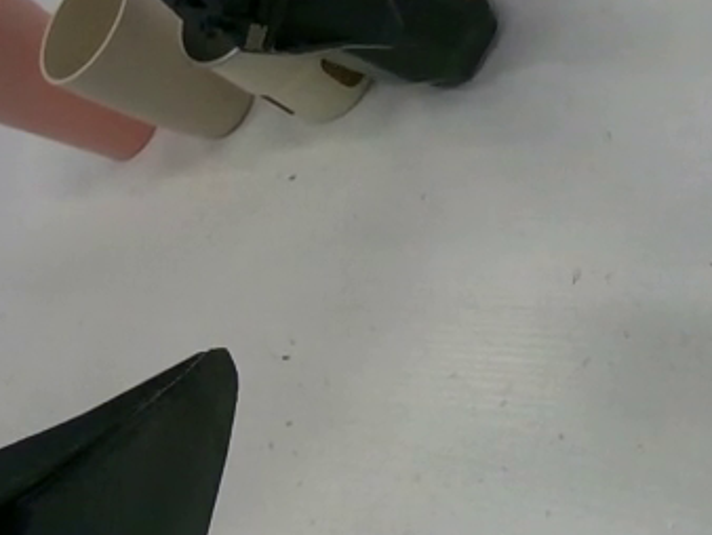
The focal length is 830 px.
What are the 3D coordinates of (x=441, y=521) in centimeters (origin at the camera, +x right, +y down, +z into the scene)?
(3.7, 10.8, 35.4)

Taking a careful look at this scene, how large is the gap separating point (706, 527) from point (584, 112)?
7.27 inches

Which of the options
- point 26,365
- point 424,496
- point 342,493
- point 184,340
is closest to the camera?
point 424,496

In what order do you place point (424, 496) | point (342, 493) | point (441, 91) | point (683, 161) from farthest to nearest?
1. point (441, 91)
2. point (342, 493)
3. point (424, 496)
4. point (683, 161)

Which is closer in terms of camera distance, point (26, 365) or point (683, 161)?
point (683, 161)

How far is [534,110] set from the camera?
1.261 feet

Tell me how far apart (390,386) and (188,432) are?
269mm

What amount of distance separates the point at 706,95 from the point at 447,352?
160mm

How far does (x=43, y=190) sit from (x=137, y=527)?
61.5 cm

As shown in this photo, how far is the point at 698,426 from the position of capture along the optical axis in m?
0.291

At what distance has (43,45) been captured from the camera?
504mm

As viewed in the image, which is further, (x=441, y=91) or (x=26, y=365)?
(x=26, y=365)

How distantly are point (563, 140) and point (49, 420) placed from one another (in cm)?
39.2

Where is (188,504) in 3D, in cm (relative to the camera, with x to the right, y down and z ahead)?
(-2.5, 3.5, 13.0)

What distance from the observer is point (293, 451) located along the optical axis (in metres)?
0.423

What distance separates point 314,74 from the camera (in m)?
0.443

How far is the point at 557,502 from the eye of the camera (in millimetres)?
321

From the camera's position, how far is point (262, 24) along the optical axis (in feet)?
0.931

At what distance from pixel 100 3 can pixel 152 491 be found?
1.476 feet

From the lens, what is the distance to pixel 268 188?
49.8 centimetres

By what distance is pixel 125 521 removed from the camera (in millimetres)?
108

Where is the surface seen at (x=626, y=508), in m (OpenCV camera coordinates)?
(0.101, 0.091, 0.301)

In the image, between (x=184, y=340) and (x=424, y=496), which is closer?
(x=424, y=496)
